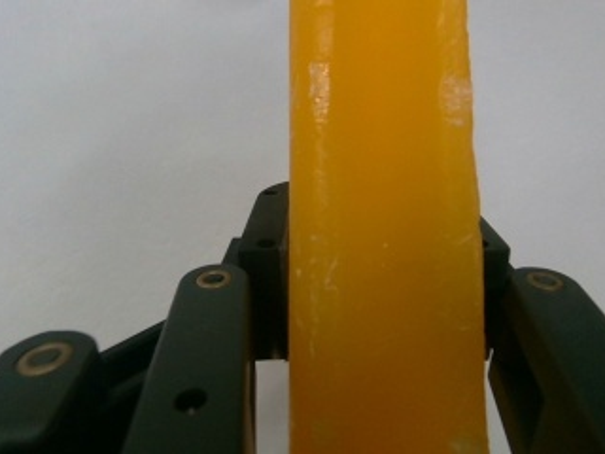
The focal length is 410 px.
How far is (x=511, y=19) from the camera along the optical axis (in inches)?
7.81

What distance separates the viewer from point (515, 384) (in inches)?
2.81

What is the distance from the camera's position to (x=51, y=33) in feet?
0.630

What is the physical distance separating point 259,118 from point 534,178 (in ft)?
0.419

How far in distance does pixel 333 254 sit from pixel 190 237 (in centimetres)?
11.3

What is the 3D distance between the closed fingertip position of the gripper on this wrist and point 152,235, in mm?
98

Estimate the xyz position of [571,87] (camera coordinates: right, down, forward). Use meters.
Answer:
(0.132, -0.068, 0.191)

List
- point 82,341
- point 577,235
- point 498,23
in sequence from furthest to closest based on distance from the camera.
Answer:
point 498,23
point 577,235
point 82,341

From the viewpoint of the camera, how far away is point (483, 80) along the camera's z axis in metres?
0.191

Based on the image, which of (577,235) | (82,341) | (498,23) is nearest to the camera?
(82,341)

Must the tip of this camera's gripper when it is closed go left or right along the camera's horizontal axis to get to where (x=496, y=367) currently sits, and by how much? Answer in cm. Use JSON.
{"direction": "right", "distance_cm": 2.6}

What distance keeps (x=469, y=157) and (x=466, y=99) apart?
1.1cm

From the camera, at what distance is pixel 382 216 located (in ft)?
0.238

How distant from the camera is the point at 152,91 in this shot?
0.187 m

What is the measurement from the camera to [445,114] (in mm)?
75

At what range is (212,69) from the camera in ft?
0.622

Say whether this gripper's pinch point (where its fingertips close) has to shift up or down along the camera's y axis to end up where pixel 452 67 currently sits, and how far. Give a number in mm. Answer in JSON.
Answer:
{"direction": "up", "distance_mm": 26}

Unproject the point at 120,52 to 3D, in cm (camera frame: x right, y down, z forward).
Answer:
(-8.2, -7.9, 19.1)

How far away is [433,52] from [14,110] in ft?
0.603

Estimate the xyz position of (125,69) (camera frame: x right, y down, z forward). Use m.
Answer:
(-0.079, -0.071, 0.189)

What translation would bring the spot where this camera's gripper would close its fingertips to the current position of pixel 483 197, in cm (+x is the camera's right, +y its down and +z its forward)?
(6.9, -0.9, 7.2)

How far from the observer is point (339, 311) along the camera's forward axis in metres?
0.071

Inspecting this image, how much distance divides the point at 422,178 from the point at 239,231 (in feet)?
0.366

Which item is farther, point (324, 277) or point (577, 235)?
point (577, 235)

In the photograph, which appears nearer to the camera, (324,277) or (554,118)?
(324,277)

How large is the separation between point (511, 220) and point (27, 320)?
0.203 meters

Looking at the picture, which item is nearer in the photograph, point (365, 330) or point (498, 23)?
point (365, 330)
